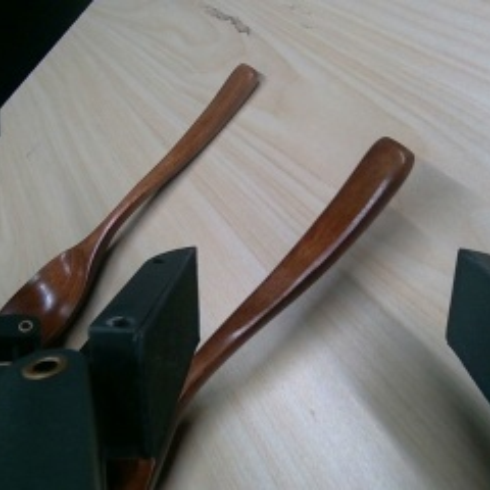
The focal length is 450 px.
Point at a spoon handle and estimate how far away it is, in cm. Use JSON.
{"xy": [243, 78], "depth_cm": 21.0}
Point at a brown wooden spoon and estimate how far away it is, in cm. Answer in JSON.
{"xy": [47, 299], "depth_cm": 20.6}
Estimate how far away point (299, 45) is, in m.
0.209
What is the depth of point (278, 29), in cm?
22.2
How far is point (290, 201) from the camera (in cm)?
17.4
